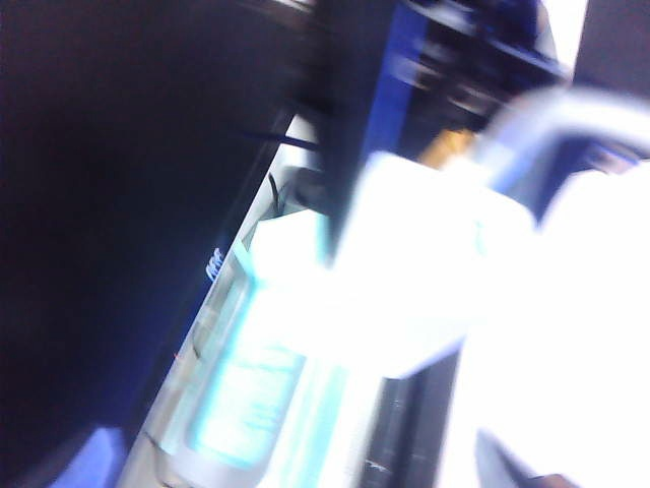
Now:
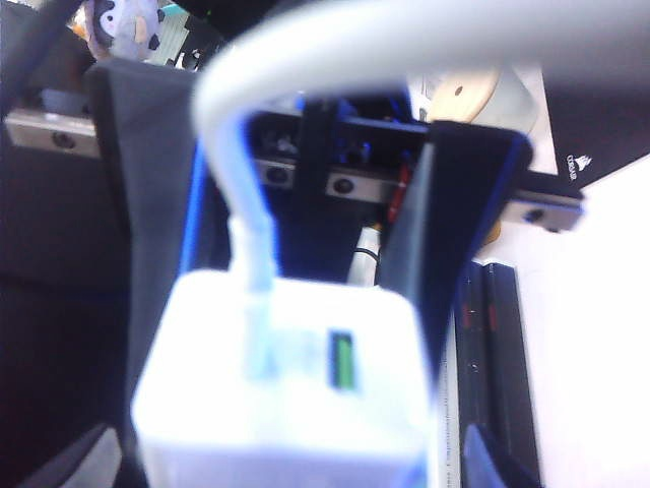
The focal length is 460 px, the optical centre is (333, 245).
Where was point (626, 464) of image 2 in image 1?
[535, 427]
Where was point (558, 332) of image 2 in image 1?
[510, 298]
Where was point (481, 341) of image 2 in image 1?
hidden
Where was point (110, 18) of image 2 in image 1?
out of view
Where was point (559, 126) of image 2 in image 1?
hidden
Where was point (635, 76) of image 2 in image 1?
out of view
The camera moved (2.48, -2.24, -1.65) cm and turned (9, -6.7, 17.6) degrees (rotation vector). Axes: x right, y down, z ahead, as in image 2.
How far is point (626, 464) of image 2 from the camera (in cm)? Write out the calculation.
Same point in image 1: (535, 427)
Lens distortion: small
Without the rotation = (535, 427) rotated by (-9, 6.7, -17.6) degrees = (685, 441)
Shift in x = 685 - 626 = 59 px
Pixels from centre = 685 - 333 = 352 px
Depth = (focal length * move right - pixels from centre * move ahead) / shift = (460 * 2.48 - 352 * (-1.65)) / 59 = (1140.8 - (-580.8)) / 59 = 1721.6 / 59 = 29.2 cm
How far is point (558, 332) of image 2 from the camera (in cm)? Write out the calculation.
Same point in image 1: (510, 298)
Lens distortion: small
Without the rotation = (510, 298) rotated by (-9, 6.7, -17.6) degrees = (599, 307)
Shift in x = 599 - 558 = 41 px
Pixels from centre = 599 - 333 = 266 px
Depth = (focal length * move right - pixels from centre * move ahead) / shift = (460 * 2.48 - 266 * (-1.65)) / 41 = (1140.8 - (-438.9)) / 41 = 1579.7 / 41 = 38.5 cm
